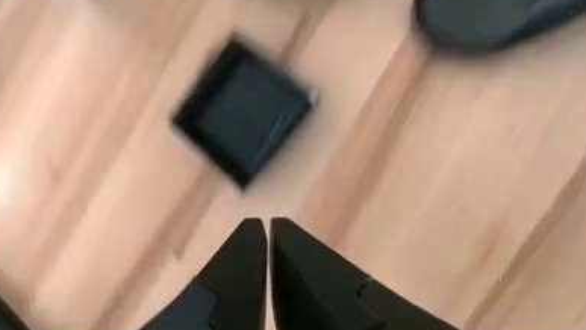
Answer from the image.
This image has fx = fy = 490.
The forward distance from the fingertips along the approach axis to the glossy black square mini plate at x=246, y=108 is 168 mm.
